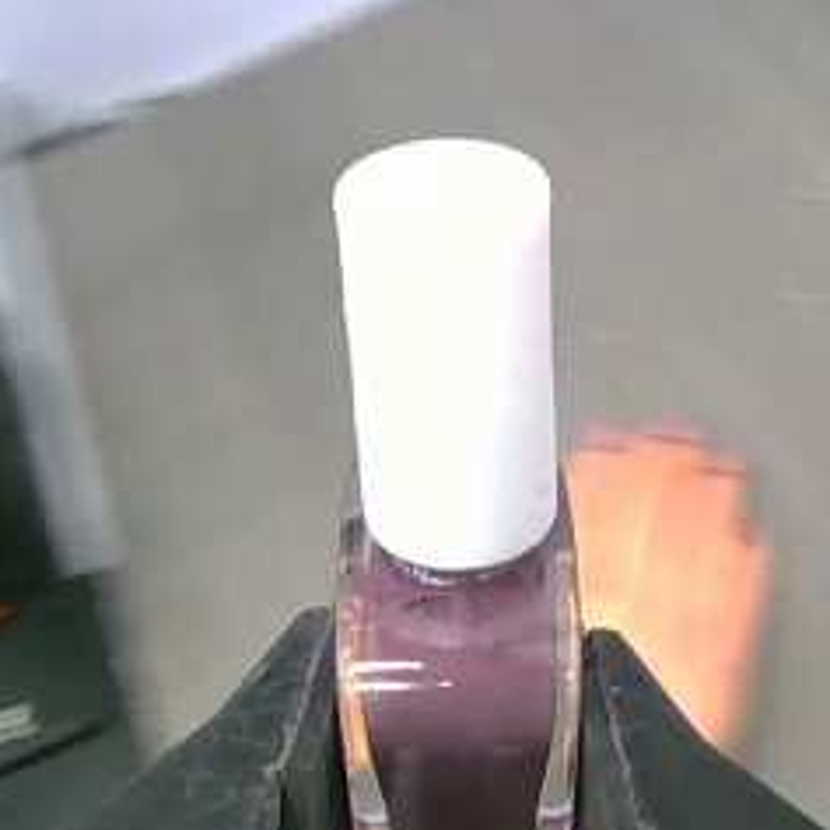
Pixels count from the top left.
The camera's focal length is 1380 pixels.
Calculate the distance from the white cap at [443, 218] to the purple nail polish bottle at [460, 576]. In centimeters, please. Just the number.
3.1
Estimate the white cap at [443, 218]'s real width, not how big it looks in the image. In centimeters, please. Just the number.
1.5
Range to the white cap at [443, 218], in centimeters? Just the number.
9.3
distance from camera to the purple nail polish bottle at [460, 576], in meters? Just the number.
0.110
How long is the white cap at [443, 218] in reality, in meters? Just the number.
0.033
